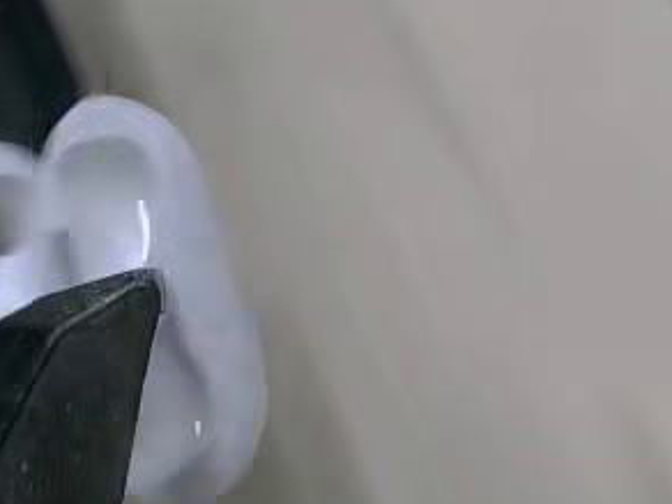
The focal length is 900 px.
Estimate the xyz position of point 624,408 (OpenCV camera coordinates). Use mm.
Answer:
(75, 41, 229)

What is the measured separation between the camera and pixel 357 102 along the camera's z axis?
0.267 meters

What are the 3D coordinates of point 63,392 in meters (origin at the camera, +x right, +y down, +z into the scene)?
(-0.023, 0.012, 0.077)

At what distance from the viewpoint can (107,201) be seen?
136 millimetres

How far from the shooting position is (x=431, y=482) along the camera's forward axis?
8.63 inches

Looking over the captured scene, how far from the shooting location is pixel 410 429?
22.5 centimetres

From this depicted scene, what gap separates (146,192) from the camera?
0.135 meters

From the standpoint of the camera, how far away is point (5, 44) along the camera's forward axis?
6.38 inches

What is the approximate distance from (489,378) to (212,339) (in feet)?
0.396

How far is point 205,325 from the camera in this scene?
12.8cm

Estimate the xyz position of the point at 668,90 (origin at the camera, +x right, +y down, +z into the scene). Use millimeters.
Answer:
(108, -52, 280)

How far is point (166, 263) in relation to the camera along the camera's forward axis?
0.130 m

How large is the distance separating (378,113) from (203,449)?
6.21 inches

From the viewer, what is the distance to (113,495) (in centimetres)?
8.9

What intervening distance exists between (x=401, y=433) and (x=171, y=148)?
4.50 inches
